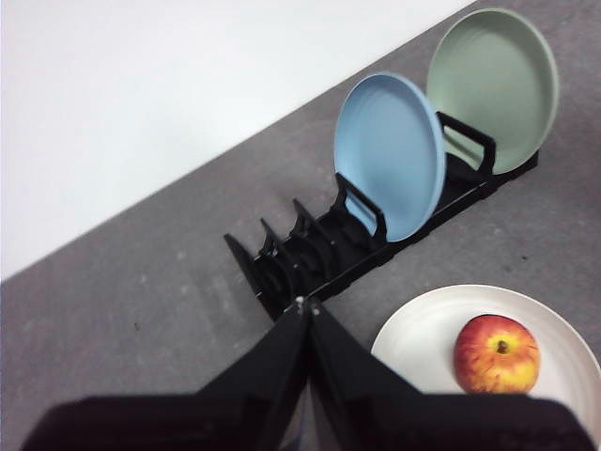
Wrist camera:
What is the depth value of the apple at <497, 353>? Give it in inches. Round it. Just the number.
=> 14
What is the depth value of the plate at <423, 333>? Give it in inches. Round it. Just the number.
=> 18
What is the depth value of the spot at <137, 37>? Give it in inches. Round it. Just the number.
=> 26
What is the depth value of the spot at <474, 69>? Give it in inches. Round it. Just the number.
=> 22
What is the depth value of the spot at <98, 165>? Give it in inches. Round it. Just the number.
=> 29
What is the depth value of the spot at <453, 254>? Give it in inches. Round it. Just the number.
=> 20
